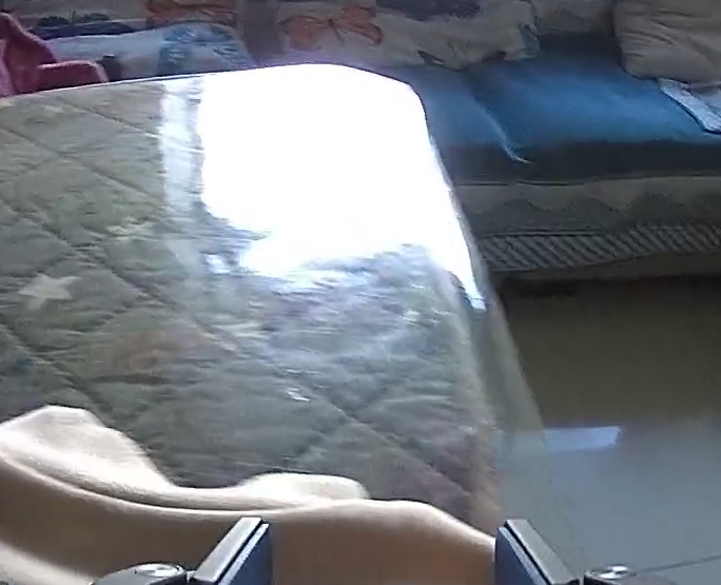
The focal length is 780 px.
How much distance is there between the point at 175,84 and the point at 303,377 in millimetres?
330

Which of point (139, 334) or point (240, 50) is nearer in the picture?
point (139, 334)

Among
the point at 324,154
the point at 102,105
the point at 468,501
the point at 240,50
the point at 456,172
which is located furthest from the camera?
the point at 240,50

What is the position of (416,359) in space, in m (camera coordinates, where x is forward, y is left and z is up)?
(0.255, -0.018, -0.022)

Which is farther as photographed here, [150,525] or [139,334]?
[139,334]

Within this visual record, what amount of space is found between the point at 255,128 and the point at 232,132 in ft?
0.044

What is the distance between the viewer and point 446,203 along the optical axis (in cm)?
35.2

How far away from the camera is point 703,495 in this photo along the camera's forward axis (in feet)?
3.444

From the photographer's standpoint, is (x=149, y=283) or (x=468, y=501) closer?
(x=468, y=501)

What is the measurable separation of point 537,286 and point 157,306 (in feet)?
4.082

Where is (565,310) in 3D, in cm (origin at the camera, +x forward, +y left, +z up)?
(143.5, -38.4, -3.1)

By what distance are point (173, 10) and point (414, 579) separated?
1.672m

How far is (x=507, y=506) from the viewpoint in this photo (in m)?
0.201

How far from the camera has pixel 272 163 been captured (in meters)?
0.392

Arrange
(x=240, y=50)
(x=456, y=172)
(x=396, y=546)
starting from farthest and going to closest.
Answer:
1. (x=240, y=50)
2. (x=456, y=172)
3. (x=396, y=546)

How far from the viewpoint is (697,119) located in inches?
55.09

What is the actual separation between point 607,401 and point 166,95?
3.142 feet

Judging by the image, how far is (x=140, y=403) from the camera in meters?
0.238

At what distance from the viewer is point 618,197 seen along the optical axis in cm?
134.4

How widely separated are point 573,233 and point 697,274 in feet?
1.014

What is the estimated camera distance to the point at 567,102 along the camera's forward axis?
1455mm

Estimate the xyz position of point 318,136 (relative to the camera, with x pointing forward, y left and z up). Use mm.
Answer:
(424, 23, 86)

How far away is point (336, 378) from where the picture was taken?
24.7 cm
